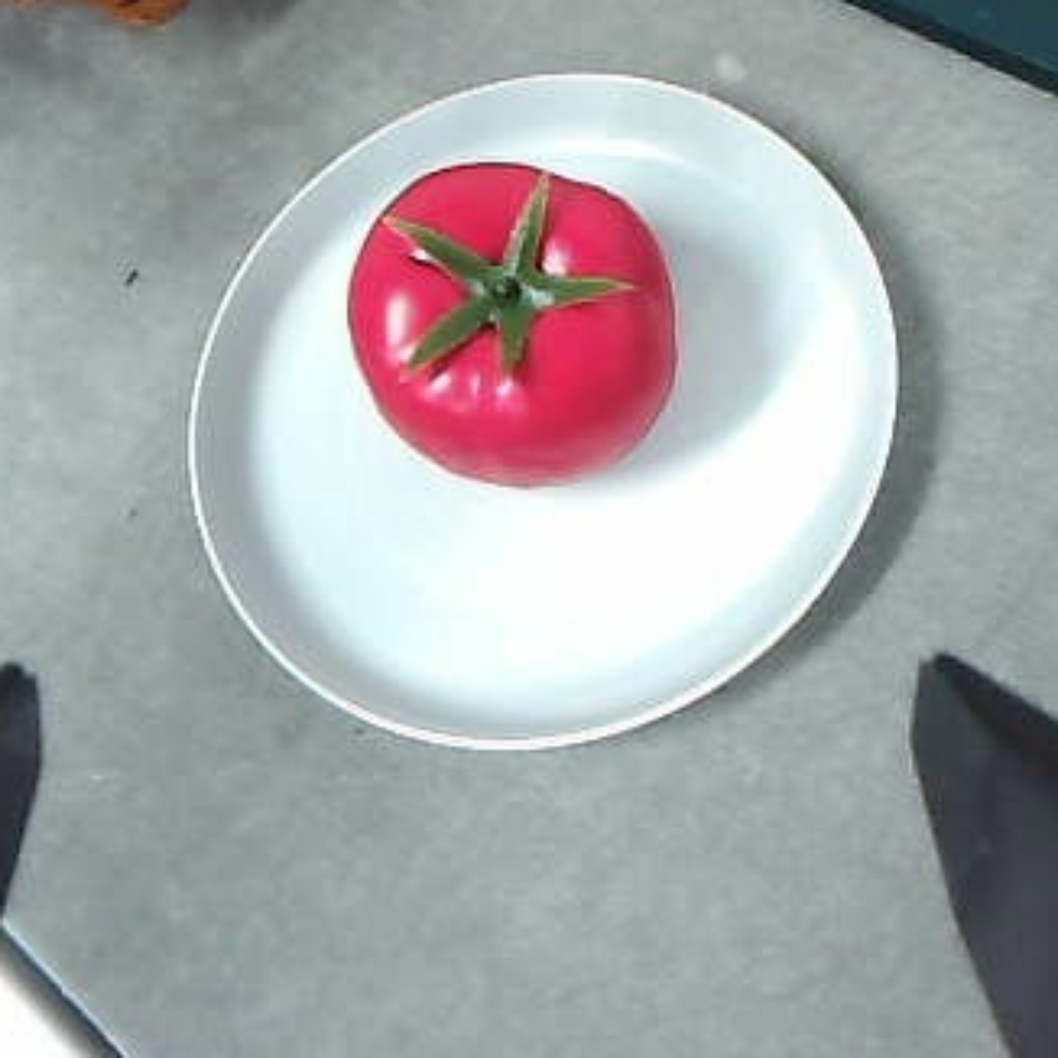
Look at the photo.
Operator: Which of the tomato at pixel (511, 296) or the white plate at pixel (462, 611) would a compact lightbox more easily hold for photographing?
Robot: the tomato
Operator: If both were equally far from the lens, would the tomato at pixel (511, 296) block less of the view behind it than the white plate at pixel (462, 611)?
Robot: yes
